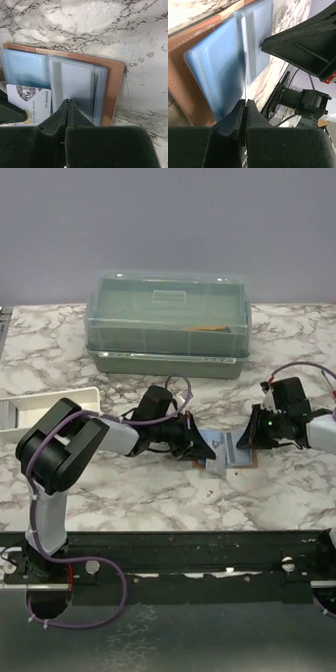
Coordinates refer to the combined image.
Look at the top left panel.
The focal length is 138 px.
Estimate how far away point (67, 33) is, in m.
0.137
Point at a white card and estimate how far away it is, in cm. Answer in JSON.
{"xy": [28, 99], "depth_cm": 17.1}
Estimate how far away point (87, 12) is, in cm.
12.0
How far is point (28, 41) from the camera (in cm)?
16.9
